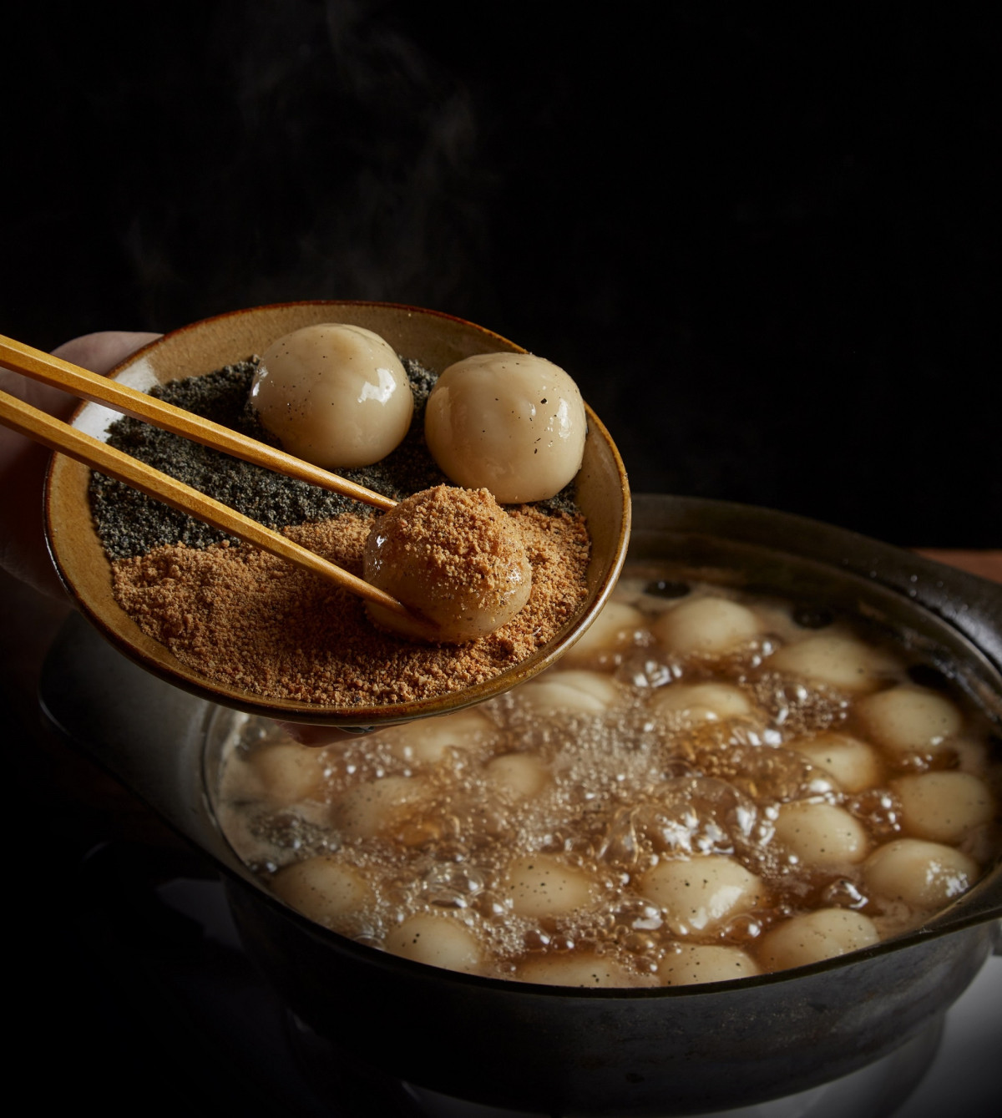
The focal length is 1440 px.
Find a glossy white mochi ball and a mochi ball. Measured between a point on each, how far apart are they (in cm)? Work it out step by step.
Glossy white mochi ball: pixel (507, 426), depth ≈ 34.7 cm
Mochi ball: pixel (447, 566), depth ≈ 31.3 cm
Gap in the image plane ≈ 3.6 cm
Depth gap = 34.7 - 31.3 = 3.4 cm
Straight-line distance = √(gap in the image plane² + depth gap²) = √(3.6² + 3.4²) = 5.0 cm
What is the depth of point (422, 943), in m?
0.36
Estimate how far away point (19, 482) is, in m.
0.40
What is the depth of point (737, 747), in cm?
42.0
